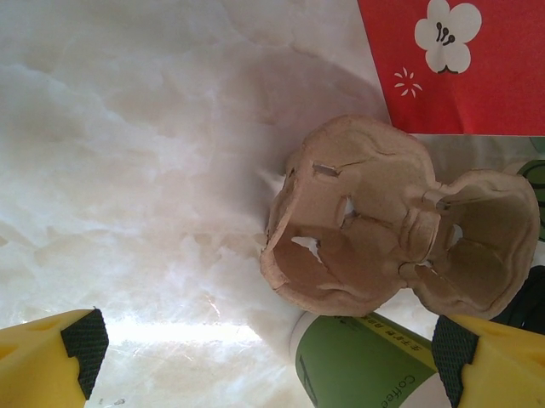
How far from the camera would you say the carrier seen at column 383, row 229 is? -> 0.211 m
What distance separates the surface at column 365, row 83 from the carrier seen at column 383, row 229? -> 0.094 m
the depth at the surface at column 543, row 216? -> 0.250 m
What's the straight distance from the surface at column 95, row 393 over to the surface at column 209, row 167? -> 0.137 m
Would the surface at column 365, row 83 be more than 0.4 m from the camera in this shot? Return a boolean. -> False
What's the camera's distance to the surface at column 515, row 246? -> 0.241 m
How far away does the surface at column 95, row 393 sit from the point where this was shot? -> 0.178 m
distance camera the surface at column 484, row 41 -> 0.147 m
